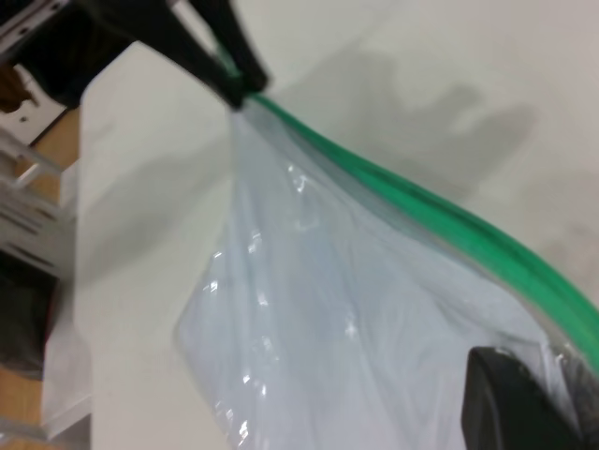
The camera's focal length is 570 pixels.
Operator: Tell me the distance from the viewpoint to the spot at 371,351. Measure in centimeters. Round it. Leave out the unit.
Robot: 28
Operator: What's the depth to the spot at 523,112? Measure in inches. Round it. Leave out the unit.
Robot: 13
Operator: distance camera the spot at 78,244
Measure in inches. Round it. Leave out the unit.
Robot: 23
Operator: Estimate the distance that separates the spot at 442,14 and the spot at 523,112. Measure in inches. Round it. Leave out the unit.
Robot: 5
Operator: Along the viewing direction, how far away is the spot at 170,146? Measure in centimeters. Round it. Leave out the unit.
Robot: 56
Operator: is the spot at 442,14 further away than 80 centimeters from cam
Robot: No.
